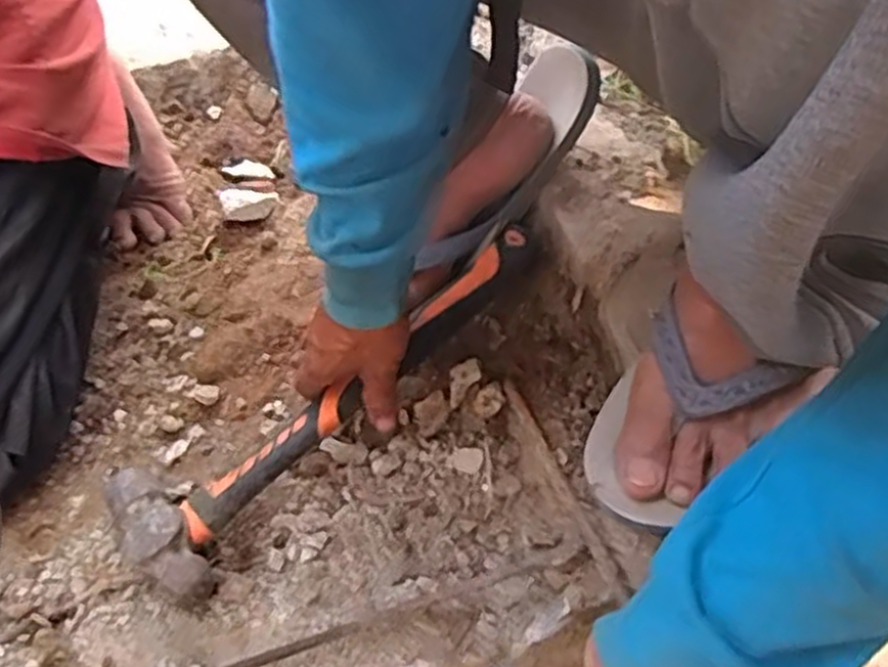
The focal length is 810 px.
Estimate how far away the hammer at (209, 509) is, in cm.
59.8
